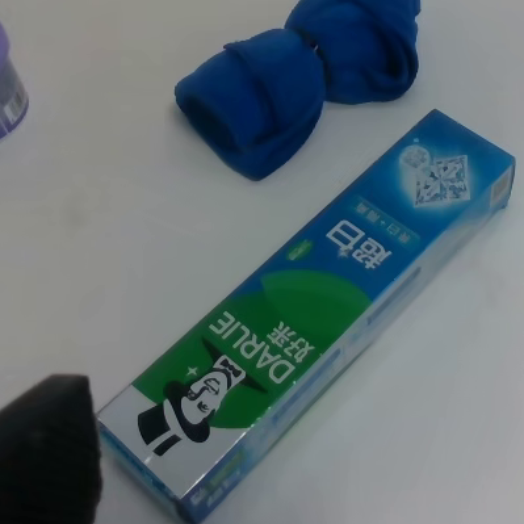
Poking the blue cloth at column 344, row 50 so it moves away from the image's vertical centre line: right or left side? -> Left.
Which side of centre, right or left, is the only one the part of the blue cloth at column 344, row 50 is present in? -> Right.
